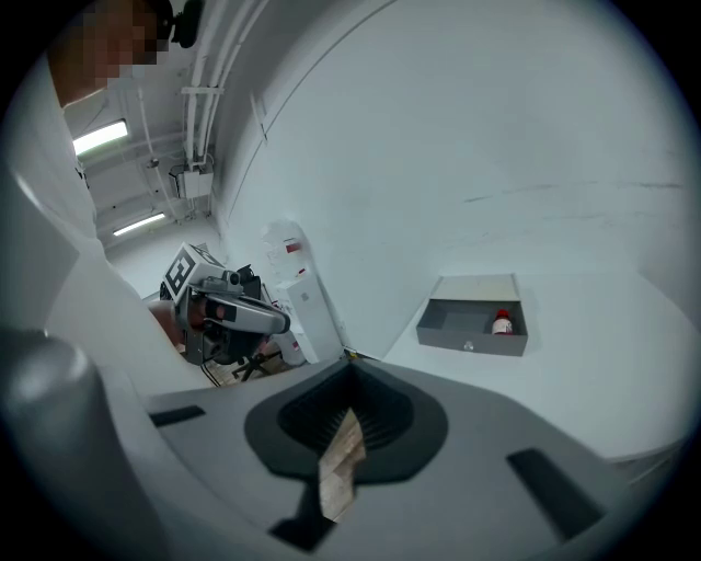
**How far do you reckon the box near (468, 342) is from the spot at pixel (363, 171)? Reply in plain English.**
Roughly 690 mm in a straight line.

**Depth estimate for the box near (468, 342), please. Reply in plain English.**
246 mm from the camera.

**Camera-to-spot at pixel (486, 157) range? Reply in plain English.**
That's 346 mm.

